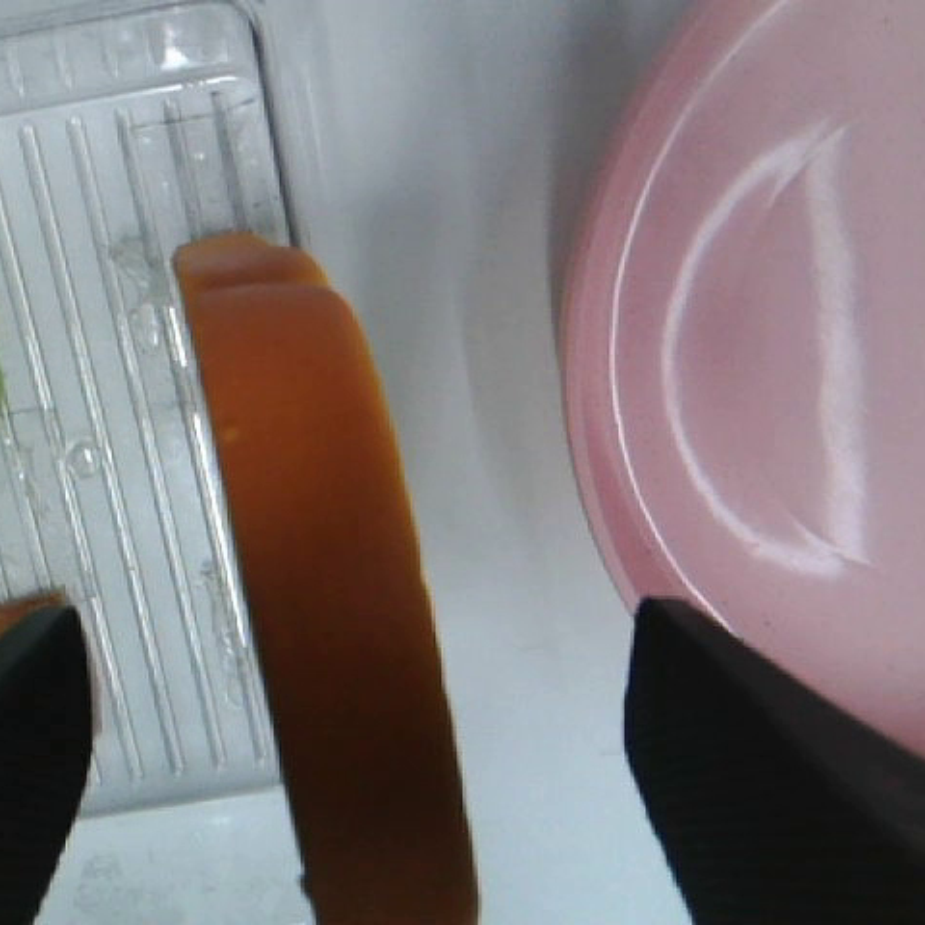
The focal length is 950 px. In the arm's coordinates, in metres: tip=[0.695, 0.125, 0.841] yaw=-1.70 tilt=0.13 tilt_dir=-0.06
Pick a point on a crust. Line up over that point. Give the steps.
Crust: pixel (342, 636)
Going straight down, the gripper lands at: (354, 670)
Offset right in the image: about -0.002 m
Offset up in the image: about 0.016 m
Image right, in the arm's axes = (cos(yaw), sin(yaw)) = (cos(-1.70), sin(-1.70)) = (-0.129, -0.992)
Image up, in the arm's axes = (-sin(yaw), cos(yaw)) = (0.992, -0.129)
Move = offset right * image right + offset up * image up = -0.002 * (-0.129, -0.992) + 0.016 * (0.992, -0.129) = (0.016, 0.000) m
Target = tip + move = (0.695, 0.125) + (0.016, 0.000) = (0.711, 0.125) m
Distance to move = sqrt(0.016^2 + 0.000^2) = 0.016 m
Lined up already (within 0.02 m)? 0.016 < 0.02, so yes
